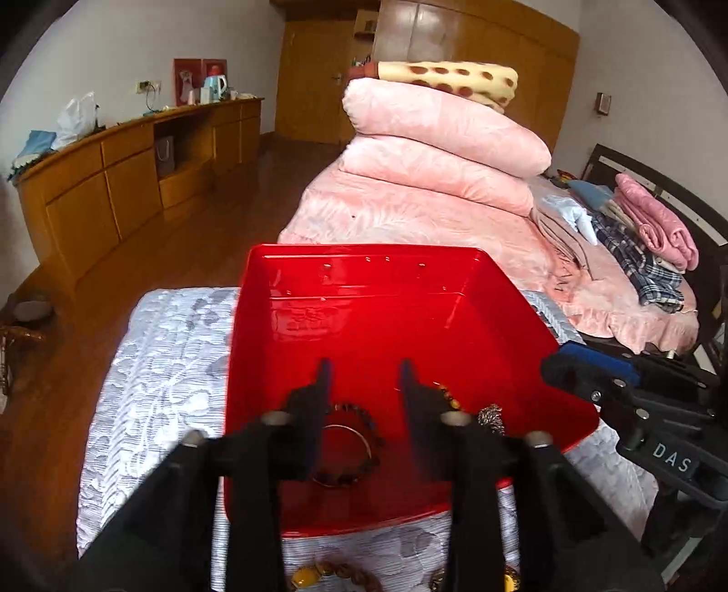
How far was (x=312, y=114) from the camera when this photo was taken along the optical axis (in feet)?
10.119

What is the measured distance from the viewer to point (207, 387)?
19.6 cm

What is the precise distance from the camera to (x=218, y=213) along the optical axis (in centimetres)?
142.7

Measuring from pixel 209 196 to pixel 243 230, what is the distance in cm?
59.4

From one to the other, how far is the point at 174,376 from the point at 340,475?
0.524 ft

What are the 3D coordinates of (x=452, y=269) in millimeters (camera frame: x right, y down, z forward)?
(98, -34, 307)

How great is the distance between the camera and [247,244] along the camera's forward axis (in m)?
1.234

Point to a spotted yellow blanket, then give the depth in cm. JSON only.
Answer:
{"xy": [455, 80], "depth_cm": 60.1}

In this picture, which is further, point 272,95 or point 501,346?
point 272,95

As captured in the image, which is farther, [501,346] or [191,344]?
[501,346]

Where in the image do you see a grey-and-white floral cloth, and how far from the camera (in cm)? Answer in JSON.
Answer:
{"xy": [164, 374], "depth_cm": 19.3}

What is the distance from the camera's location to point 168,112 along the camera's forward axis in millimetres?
1021

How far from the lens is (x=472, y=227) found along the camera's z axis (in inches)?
26.33

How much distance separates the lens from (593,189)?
1346mm

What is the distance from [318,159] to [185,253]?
6.399 ft

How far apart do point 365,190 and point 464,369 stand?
1.957ft

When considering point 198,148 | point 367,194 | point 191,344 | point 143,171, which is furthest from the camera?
point 198,148

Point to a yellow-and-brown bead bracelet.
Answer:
[332,569]

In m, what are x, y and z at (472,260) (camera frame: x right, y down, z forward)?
(0.121, -0.044, 0.302)

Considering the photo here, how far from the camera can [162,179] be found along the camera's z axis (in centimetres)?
122.6
